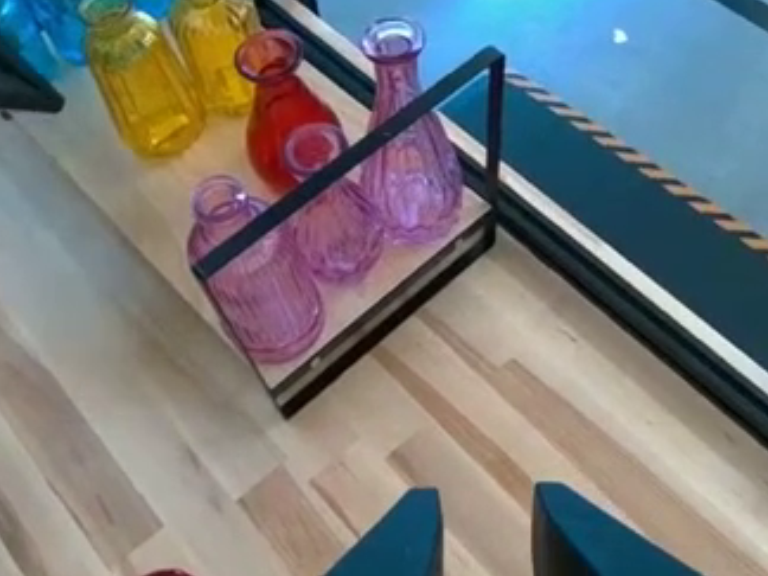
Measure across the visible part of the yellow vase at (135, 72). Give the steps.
Real size ≈ 5.7 cm
Edges: (100, 90), (174, 53)
Size in pixels = √((174 - 100)² + (90 - 53)²) = 83 px
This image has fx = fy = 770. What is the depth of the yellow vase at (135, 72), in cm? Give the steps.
Distance from the camera = focal length · real size / size in pixels = 770 · 5.7 / 83 = 52.9 cm
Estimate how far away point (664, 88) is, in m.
1.741
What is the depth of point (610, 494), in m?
0.487
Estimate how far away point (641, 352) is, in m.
0.527
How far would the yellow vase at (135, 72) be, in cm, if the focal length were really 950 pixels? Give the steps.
Distance from the camera = focal length · real size / size in pixels = 950 · 5.7 / 83 = 65.2 cm
